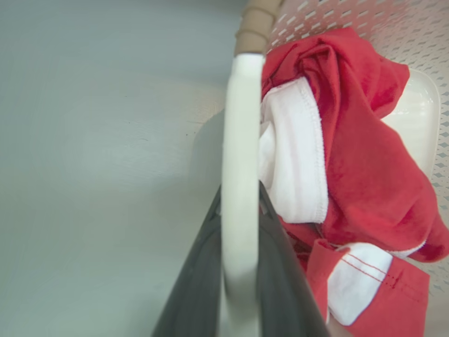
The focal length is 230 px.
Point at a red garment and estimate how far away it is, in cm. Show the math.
Pixel: (383, 211)
Opposite edges: (315, 35), (372, 243)
Size in pixels = √((372 − 315)² + (243 − 35)²) = 216 px
Real size ≈ 13.2 cm
Depth = focal length × real size ÷ size in pixels = 230 × 13.2 ÷ 216 = 14.1 cm
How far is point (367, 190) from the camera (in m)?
0.134
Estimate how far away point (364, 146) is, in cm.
13.4
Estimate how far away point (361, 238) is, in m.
0.140
